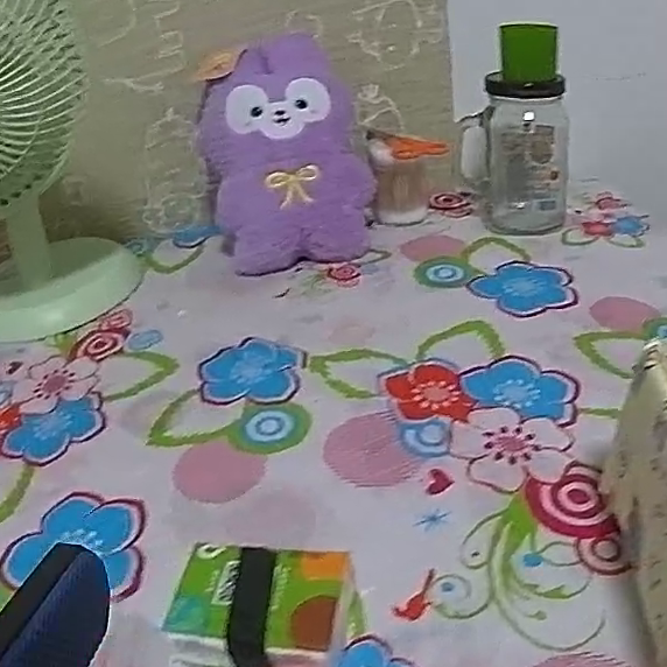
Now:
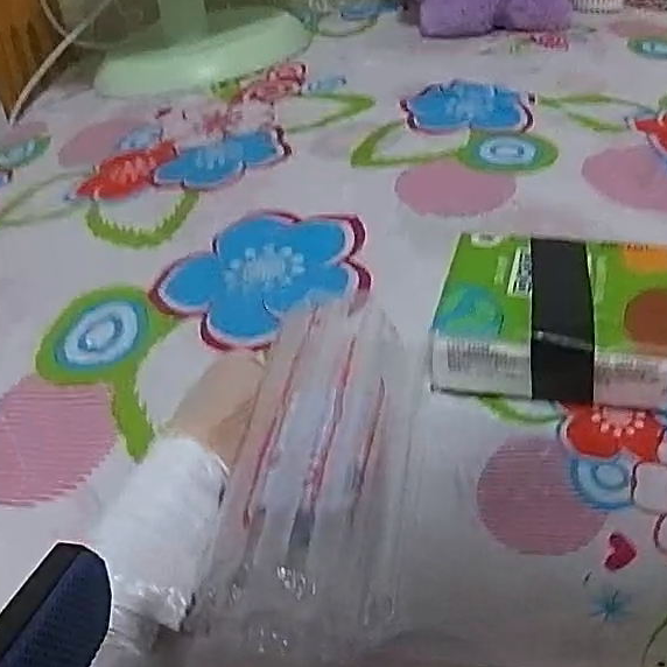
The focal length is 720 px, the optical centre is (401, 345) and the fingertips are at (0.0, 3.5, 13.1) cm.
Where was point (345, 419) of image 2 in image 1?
out of view
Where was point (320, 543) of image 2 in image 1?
out of view
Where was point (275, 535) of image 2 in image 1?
out of view
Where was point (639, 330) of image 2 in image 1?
[298, 632]
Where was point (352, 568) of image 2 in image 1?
out of view
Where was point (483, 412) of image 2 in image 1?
out of view
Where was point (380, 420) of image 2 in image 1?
out of view
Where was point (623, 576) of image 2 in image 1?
out of view
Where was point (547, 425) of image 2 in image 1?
out of view
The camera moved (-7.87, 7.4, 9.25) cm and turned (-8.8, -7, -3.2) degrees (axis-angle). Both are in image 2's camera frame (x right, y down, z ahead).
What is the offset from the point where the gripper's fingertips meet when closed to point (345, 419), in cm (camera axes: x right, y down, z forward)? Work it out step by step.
Same point in image 1: out of view, so can't triangulate
Depth by eye ≈ 17.8 cm
Right of the camera = (x - centre x) · depth / focal length = (345 - 401) · 17.8 / 720 = -1.4 cm
Down from the camera = (y - centre y) · depth / focal length = (419 - 345) · 17.8 / 720 = 1.8 cm
Offset = (right, down, depth) - fingertips = (-1.4, 1.8, 17.8) - (0.0, 3.5, 13.1) = (-1.4, -1.7, 4.7) cm
Between the fingers? no
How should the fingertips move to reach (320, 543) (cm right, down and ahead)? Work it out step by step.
Same point in image 1: out of view, so can't triangulate
Depth by eye ≈ 15.2 cm
Right of the camera ≈ -1.8 cm
Down from the camera ≈ 4.3 cm
Offset = (right, down, depth) - fingertips = (-1.8, 4.3, 15.2) - (0.0, 3.5, 13.1) = (-1.8, 0.8, 2.1) cm
Between the fingers? no
